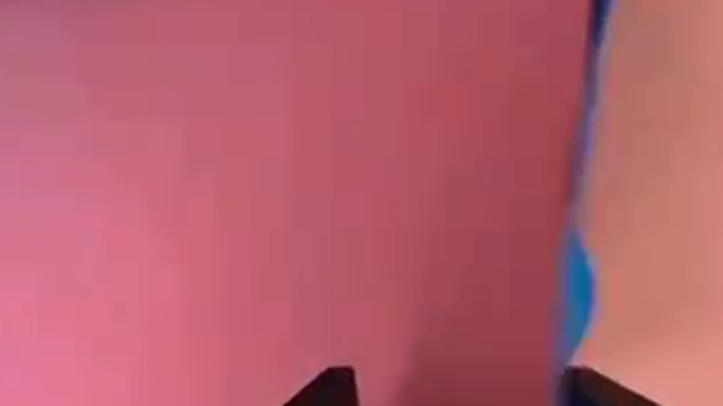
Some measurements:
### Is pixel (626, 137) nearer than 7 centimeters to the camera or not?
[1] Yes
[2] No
2

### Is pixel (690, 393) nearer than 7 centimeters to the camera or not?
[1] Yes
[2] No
2

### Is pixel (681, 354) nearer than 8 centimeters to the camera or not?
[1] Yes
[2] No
2

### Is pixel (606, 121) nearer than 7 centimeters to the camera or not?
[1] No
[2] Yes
1

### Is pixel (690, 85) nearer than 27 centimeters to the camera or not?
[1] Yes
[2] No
1

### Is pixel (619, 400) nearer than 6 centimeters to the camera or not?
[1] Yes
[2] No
2

